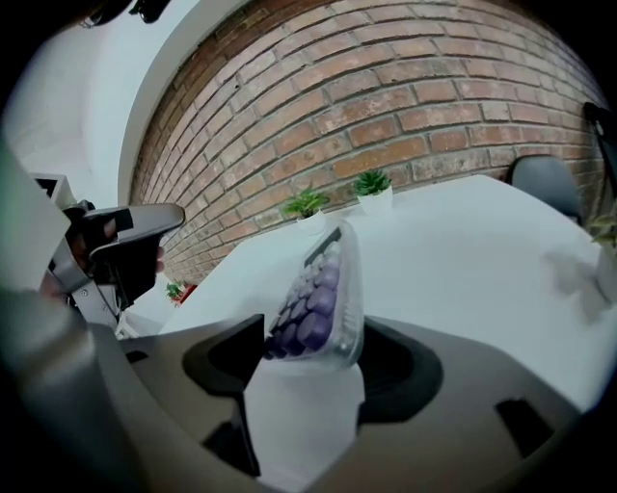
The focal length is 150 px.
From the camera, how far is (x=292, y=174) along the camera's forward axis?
35.8cm

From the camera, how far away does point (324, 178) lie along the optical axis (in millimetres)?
343

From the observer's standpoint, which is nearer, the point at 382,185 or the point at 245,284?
the point at 382,185

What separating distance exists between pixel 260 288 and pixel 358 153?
13.68 inches

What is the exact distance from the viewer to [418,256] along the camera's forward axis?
0.144 metres

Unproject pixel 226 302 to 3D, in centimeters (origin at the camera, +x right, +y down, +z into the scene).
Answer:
(-15.5, 10.9, 24.3)

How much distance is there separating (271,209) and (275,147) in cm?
17.8

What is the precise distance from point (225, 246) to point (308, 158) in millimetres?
516

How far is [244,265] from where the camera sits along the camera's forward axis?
0.344 meters

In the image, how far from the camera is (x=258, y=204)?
17.15 inches

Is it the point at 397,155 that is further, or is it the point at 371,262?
the point at 397,155

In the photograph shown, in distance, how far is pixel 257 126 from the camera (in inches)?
11.93

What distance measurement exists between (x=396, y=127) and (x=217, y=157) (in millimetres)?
498

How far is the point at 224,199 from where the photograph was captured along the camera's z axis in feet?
1.506

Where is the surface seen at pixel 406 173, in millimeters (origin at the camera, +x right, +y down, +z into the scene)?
(227, -166, 282)

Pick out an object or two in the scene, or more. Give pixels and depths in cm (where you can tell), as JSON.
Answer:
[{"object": "brick wall", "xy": [386, 88]}, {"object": "smaller plant", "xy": [371, 184], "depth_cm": 22.9}, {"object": "calculator", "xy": [318, 294]}, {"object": "white table", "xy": [463, 251]}, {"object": "spiky plant", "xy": [307, 205], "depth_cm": 27.4}]

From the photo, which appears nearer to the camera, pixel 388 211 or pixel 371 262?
pixel 371 262

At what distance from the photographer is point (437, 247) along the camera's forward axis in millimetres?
138
